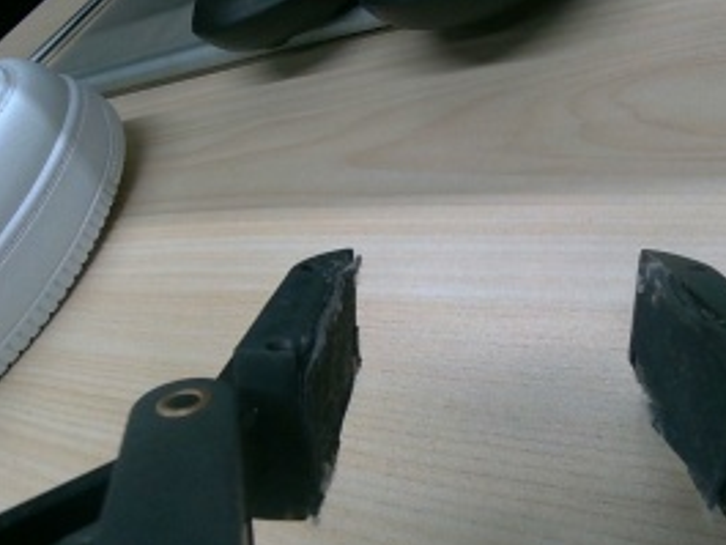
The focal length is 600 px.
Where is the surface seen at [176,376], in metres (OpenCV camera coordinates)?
(-0.053, 0.030, 0.183)

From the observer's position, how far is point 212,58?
0.969ft

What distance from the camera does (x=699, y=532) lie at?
93 millimetres

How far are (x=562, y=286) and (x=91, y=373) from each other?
15.4cm

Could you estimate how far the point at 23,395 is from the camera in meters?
0.22

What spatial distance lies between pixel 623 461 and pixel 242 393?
0.239 ft

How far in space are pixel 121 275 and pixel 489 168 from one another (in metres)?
0.14

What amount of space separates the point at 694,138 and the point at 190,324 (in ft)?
0.51

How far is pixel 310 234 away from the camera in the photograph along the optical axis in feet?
0.63

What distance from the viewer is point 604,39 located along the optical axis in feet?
0.58

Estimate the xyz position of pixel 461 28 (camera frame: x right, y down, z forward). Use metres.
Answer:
(0.037, -0.092, 0.219)

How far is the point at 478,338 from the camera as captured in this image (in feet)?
0.45

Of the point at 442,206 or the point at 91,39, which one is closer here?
the point at 442,206

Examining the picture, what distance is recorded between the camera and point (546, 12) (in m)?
0.20

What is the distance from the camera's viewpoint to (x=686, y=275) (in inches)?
3.10

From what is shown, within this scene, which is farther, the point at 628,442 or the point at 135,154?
the point at 135,154

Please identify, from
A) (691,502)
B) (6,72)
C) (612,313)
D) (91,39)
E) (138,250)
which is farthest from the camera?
(91,39)

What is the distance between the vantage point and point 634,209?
135 millimetres

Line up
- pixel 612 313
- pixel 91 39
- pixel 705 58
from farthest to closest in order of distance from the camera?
pixel 91 39 > pixel 705 58 > pixel 612 313

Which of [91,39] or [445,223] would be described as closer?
[445,223]

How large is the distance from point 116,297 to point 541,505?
17.1 cm

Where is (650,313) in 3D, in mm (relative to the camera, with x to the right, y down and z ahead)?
(44, 6, 86)

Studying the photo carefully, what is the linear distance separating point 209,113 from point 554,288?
0.20 metres
